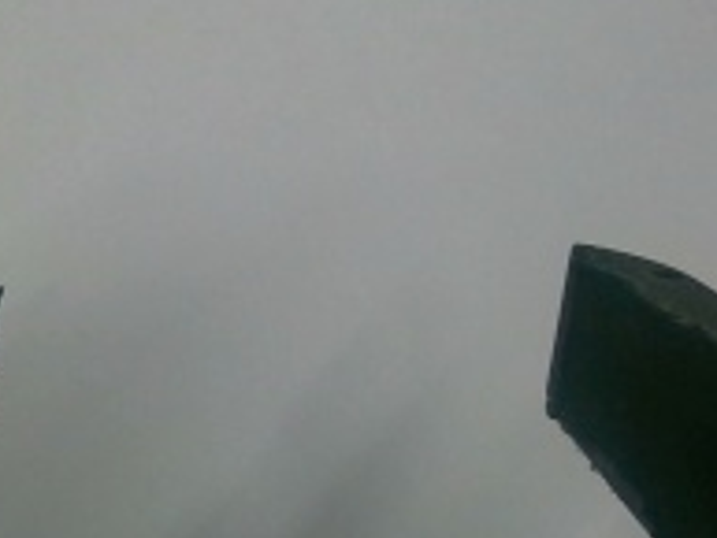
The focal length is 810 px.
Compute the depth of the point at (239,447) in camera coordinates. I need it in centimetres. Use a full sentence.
The range from the camera to the point at (239,447) is 15.5 centimetres.
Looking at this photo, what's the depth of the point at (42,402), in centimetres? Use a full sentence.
The z-distance from the camera to the point at (42,402) is 15.1 centimetres.
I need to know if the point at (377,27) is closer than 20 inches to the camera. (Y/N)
Y
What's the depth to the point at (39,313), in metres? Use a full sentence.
The camera sees the point at (39,313) at a depth of 0.162 metres.
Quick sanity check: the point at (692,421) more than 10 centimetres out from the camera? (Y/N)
N
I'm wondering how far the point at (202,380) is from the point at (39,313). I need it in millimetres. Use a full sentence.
The actual distance between the point at (39,313) and the point at (202,380) is close to 38 millimetres.
